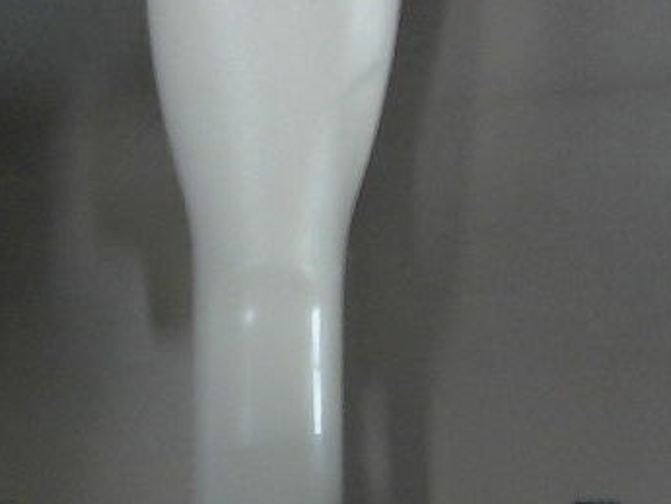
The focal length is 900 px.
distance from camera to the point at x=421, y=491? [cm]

21.8

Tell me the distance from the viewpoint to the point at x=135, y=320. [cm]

19.7

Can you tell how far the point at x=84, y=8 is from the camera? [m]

0.175

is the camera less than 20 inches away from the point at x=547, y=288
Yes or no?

Yes

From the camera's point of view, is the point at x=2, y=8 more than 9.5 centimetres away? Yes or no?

Yes

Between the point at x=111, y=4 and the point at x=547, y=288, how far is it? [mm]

112

